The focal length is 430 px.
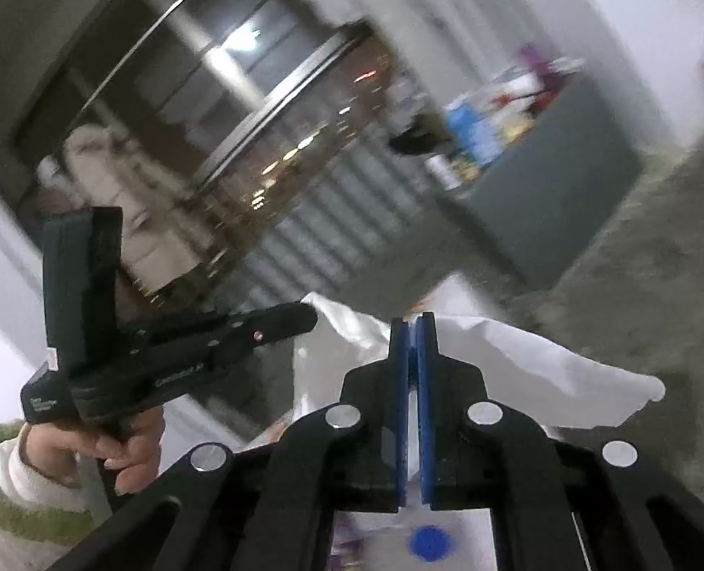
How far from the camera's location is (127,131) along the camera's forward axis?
94.49 inches

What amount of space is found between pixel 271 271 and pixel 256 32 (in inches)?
58.03

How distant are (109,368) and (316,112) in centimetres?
239.5

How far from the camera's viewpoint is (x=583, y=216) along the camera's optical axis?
113.5 centimetres

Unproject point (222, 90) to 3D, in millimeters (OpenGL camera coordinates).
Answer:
(-816, 1145, -2353)

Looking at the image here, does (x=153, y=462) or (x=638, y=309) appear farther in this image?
(x=638, y=309)

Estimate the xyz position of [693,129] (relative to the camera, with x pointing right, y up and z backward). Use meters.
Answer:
(1.063, 0.462, -0.978)

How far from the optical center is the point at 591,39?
0.978 metres

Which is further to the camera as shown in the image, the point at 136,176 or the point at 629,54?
the point at 136,176

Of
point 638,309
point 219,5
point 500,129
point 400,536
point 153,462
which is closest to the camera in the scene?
point 153,462

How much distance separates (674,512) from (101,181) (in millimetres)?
2190

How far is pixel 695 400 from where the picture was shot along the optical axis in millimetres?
607

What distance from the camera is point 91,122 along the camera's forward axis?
7.653ft

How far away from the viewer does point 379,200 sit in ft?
8.394

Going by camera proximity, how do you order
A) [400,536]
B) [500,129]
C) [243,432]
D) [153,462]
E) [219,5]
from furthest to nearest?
[219,5], [243,432], [500,129], [400,536], [153,462]

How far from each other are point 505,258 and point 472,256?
0.514m

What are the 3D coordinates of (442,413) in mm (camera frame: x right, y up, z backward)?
(18, -27, -85)

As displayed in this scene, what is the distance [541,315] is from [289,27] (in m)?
2.143

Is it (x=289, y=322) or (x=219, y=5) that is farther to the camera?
(x=219, y=5)

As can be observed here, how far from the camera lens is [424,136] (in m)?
1.794

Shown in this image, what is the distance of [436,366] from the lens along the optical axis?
0.099m

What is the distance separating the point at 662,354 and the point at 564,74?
0.839 metres

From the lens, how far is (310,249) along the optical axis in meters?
2.662
